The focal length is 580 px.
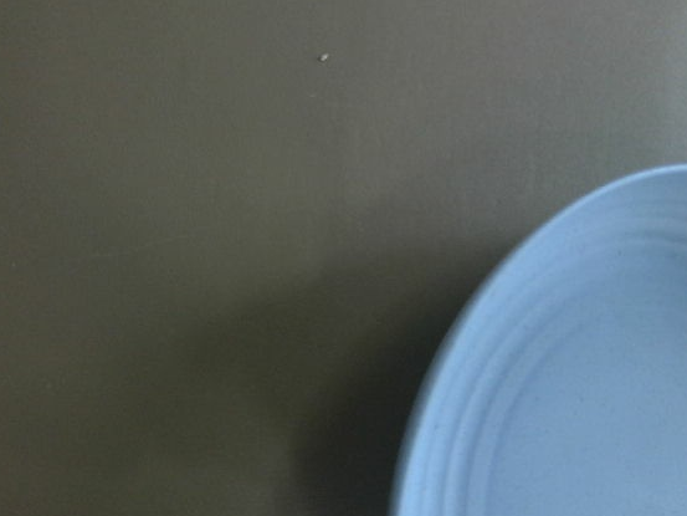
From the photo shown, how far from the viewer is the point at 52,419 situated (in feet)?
0.58

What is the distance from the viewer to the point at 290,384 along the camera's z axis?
192 mm

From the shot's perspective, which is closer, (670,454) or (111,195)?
(111,195)

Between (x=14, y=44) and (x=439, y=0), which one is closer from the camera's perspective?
(x=14, y=44)

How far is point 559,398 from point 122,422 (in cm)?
14.3

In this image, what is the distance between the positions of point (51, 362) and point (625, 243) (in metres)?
0.19

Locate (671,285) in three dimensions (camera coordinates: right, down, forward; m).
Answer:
(0.115, 0.010, 0.202)

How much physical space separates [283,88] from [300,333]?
83mm

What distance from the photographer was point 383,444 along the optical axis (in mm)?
198

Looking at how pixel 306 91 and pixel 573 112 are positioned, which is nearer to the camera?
pixel 306 91

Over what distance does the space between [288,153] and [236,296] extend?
0.05 metres

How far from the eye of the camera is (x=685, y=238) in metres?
0.20

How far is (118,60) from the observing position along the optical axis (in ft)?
0.60

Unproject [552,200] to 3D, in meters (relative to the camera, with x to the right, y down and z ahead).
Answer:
(0.078, -0.021, 0.214)

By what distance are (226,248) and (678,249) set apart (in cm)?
15.3

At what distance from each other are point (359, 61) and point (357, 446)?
13.3cm

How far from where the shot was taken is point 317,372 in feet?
0.64

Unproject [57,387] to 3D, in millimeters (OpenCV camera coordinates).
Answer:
(-88, 40, 178)

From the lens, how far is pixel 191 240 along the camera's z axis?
7.37 inches

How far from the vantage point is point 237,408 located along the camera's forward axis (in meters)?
0.19

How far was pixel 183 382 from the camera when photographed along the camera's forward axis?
0.608 feet
